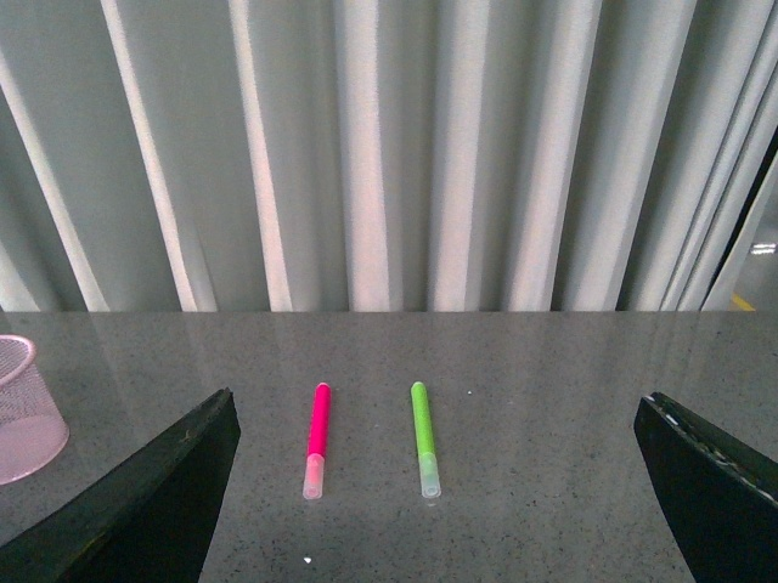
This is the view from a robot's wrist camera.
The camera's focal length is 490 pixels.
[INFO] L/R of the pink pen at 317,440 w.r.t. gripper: left
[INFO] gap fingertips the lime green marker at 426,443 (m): 0.357
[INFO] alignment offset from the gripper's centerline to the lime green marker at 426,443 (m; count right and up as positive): [0.024, -0.266]
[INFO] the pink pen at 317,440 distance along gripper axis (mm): 240
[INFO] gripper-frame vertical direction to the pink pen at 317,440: down
